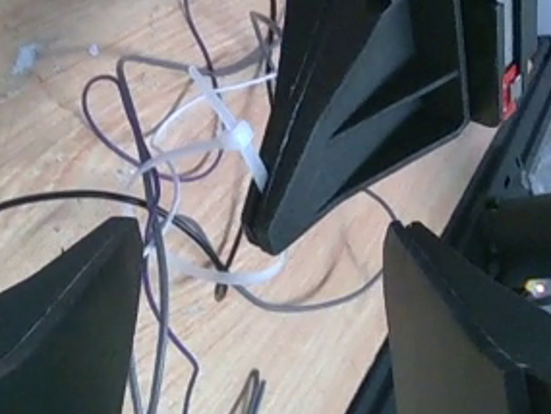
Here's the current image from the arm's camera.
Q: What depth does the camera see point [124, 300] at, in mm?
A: 131 millimetres from the camera.
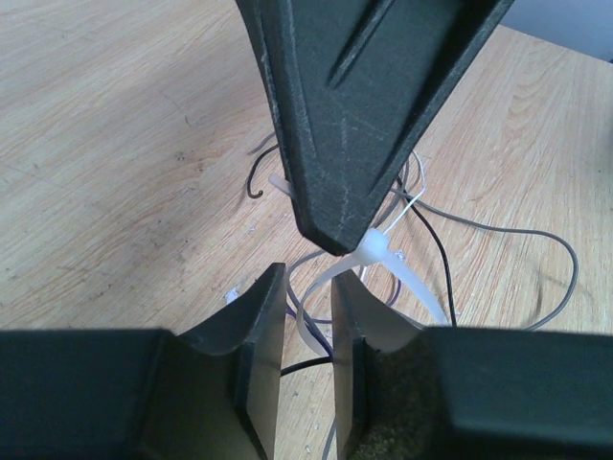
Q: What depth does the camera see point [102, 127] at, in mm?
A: 304 millimetres from the camera.
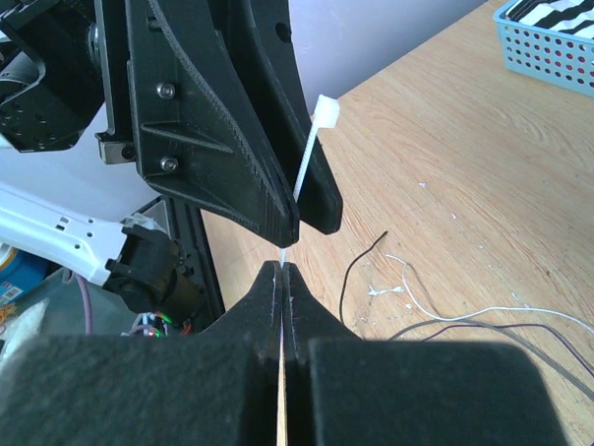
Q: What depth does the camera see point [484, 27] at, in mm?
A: 646 millimetres from the camera.
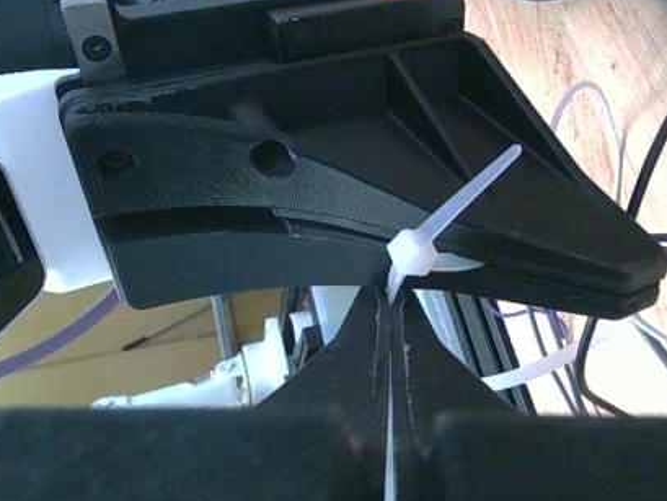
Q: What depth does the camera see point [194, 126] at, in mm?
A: 134 millimetres from the camera.
